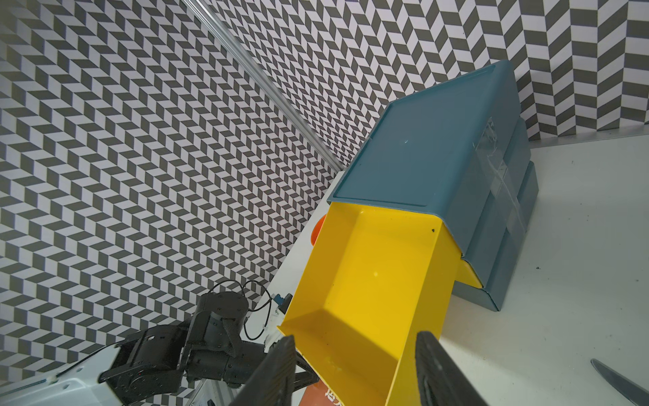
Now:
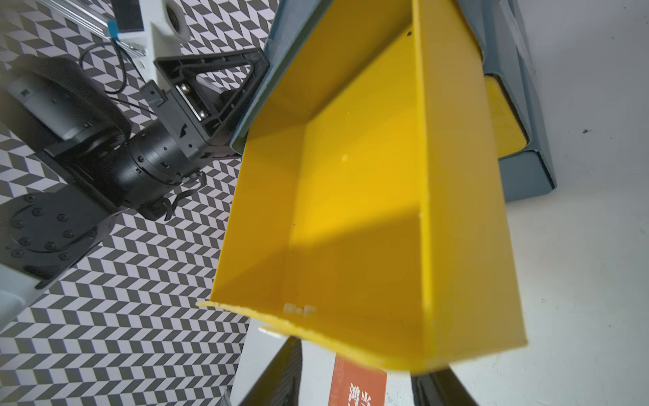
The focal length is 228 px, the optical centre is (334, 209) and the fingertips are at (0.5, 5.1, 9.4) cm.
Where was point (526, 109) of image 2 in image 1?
[490, 267]
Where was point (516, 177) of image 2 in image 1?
[478, 297]
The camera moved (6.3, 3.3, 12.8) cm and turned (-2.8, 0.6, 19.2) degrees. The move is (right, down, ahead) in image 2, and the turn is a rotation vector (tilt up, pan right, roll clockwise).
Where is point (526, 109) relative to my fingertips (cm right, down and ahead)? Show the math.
Same point in image 1: (490, 267)
Lens distortion: small, but non-square pixels can throw off triangulation
Depth ≈ 14.8 cm
Right of the camera ≈ 12.5 cm
Down from the camera ≈ -6.1 cm
Offset = (right, down, depth) − fingertips = (12.5, -6.1, 14.8) − (0.5, 5.1, 9.4) = (12.0, -11.2, 5.4) cm
Would the fingertips close on that exact spot? no
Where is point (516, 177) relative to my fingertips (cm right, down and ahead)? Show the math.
Same point in image 1: (478, 297)
Lens distortion: small, but non-square pixels can throw off triangulation
Depth ≈ 19.3 cm
Right of the camera ≈ 15.4 cm
Down from the camera ≈ -2.5 cm
Offset = (right, down, depth) − fingertips = (15.4, -2.5, 19.3) − (0.5, 5.1, 9.4) = (14.9, -7.6, 9.9) cm
Would the fingertips close on that exact spot? no
